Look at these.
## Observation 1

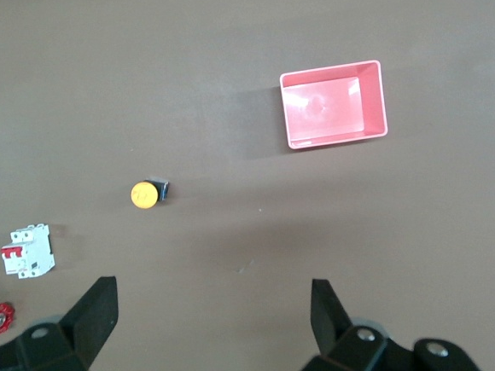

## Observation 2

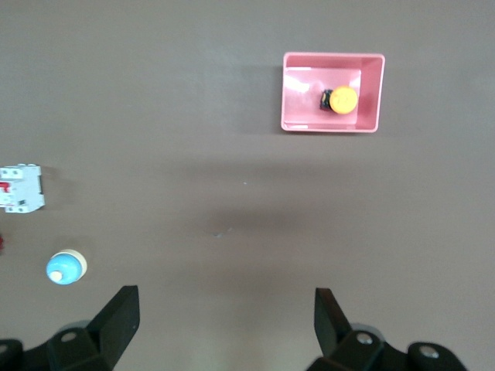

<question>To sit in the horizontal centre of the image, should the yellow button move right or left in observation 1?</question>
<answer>right</answer>
